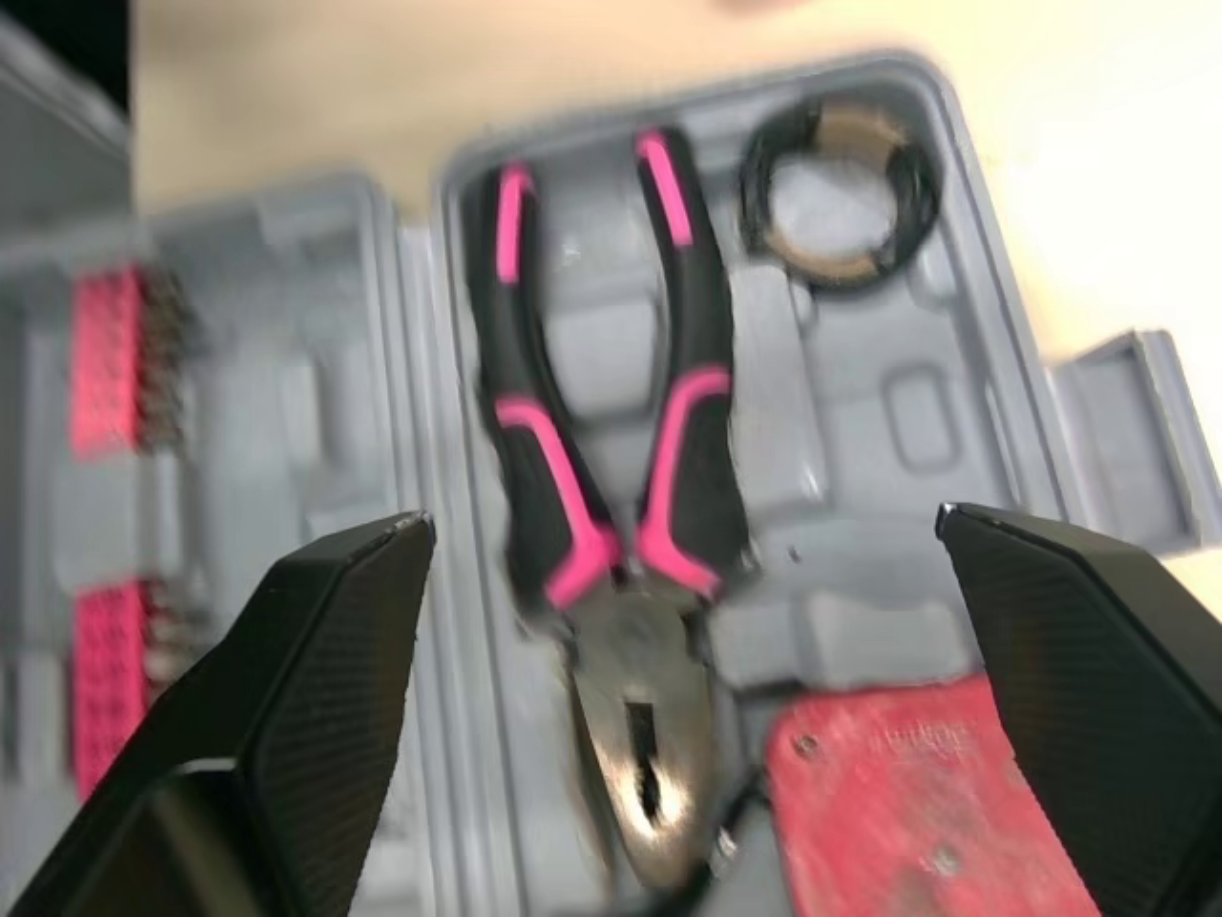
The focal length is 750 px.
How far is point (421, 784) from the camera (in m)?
0.154
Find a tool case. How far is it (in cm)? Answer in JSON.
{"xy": [892, 400], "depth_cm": 16.7}
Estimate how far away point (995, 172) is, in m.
0.191
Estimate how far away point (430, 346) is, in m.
0.176
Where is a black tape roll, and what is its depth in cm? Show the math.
Location: (816, 128)
Edges: (741, 194), (938, 194)
Size in the image = 938 − 741 = 197 px
Real size ≈ 4.4 cm
Depth = focal length × real size ÷ size in the image = 750 × 4.4 ÷ 197 = 16.8 cm
